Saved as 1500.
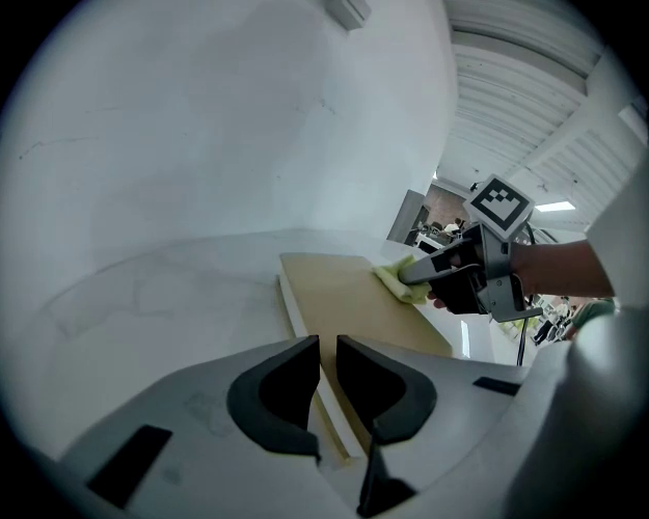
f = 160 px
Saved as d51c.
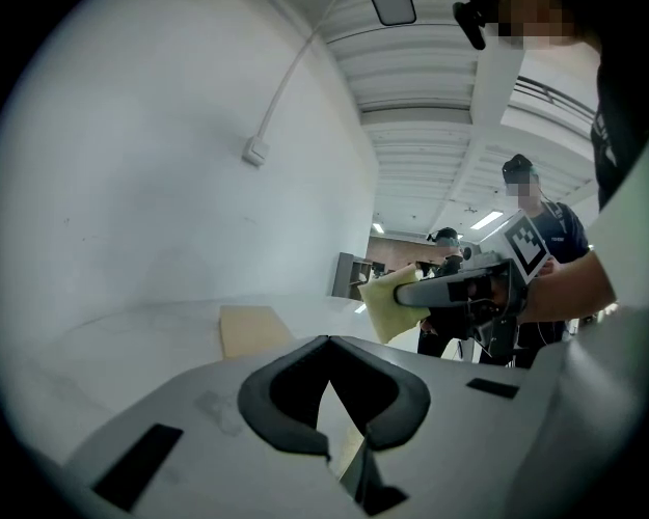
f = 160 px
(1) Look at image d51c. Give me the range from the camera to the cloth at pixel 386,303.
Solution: 17.1 centimeters or so.
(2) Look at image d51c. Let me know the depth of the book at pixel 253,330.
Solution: Roughly 31.8 centimeters from the viewpoint.
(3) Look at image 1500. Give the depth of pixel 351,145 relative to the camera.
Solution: Maybe 39.5 centimeters.
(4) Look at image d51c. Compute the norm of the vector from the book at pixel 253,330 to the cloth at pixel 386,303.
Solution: About 29.4 centimeters, straight-line.
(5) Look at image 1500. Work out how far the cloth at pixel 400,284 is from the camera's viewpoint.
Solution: 20.9 centimeters or so.
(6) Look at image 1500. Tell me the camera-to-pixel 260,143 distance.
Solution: 23.4 centimeters or so.
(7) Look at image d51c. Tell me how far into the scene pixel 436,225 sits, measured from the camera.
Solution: Roughly 439.4 centimeters.
